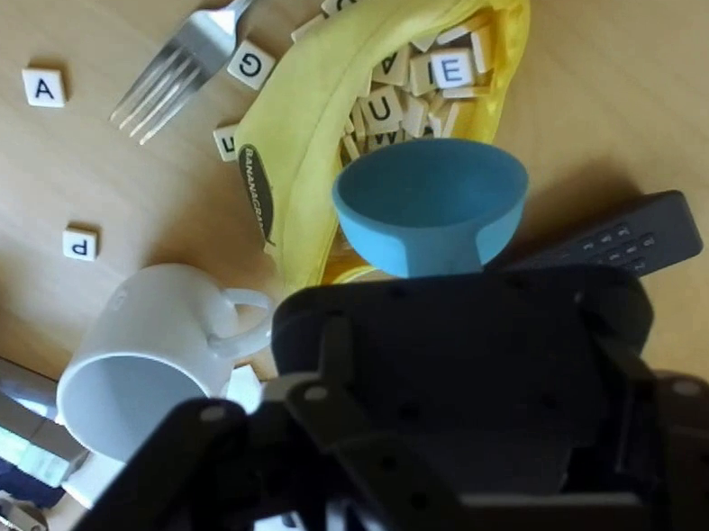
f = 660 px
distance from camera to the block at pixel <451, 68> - 31.6 centimetres.
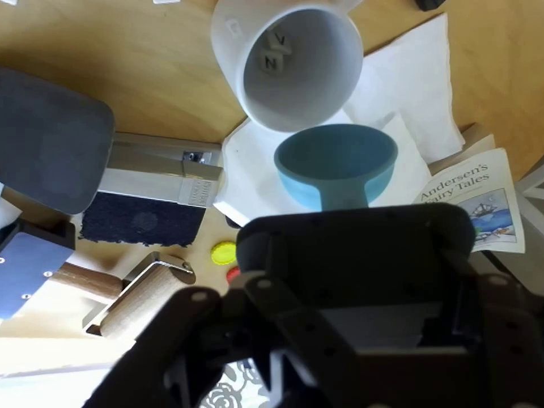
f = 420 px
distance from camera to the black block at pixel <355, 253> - 14.4 centimetres.
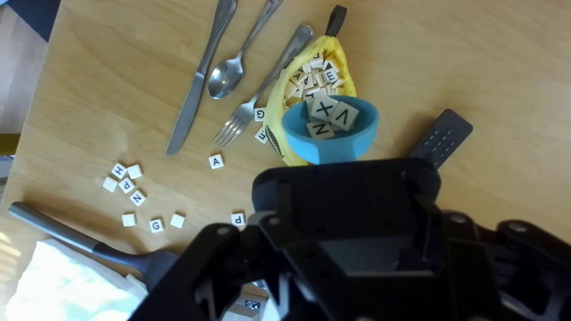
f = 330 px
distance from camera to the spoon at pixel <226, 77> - 46.3 centimetres.
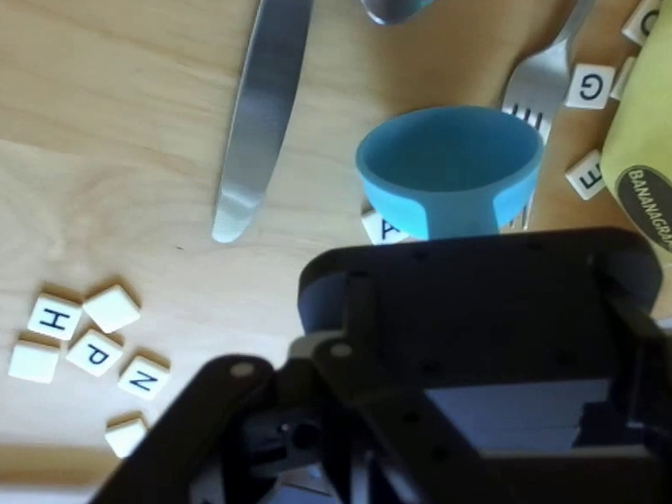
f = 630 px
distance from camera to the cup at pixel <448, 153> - 22.6 centimetres.
